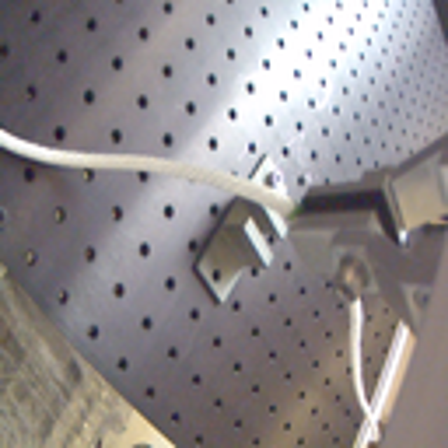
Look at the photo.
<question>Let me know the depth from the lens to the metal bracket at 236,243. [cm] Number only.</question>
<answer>25.3</answer>
